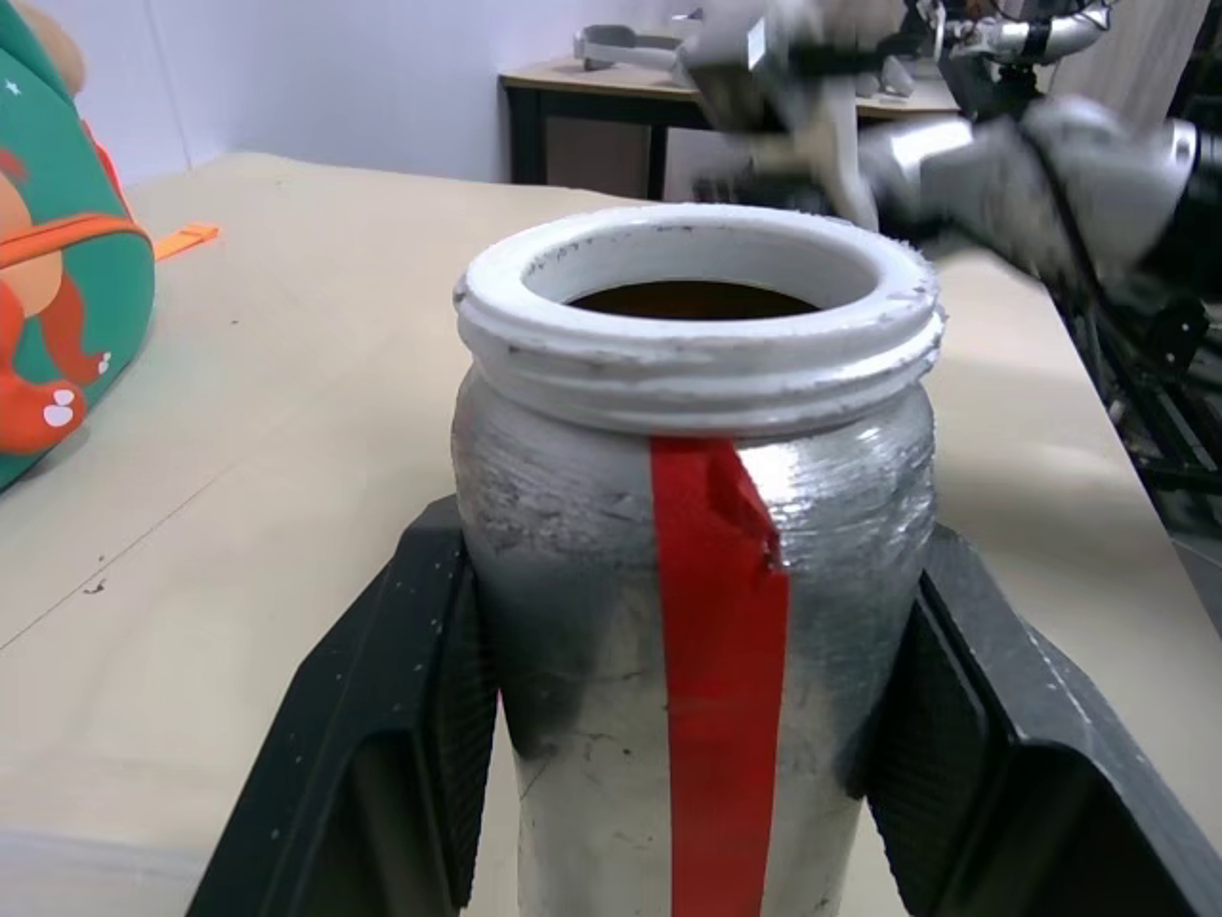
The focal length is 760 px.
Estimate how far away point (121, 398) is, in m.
0.357
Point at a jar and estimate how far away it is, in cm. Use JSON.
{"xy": [697, 491], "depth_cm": 5.7}
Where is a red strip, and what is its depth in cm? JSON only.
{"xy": [718, 568], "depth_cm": 5.8}
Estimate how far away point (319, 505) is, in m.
0.298
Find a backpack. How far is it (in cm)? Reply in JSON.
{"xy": [73, 253], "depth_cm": 29.0}
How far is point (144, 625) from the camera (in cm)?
24.2
